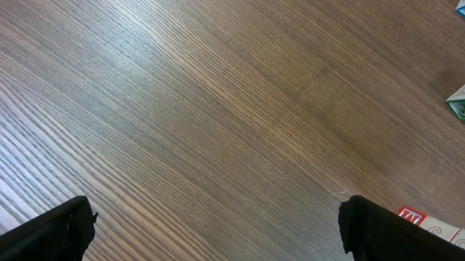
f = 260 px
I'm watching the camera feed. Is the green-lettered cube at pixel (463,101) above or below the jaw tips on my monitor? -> Above.
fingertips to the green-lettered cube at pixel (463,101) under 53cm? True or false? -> True.
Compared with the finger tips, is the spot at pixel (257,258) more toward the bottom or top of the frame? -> Bottom.
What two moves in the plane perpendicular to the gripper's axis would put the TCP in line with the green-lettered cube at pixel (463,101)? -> 25.3cm right, then 3.2cm down.
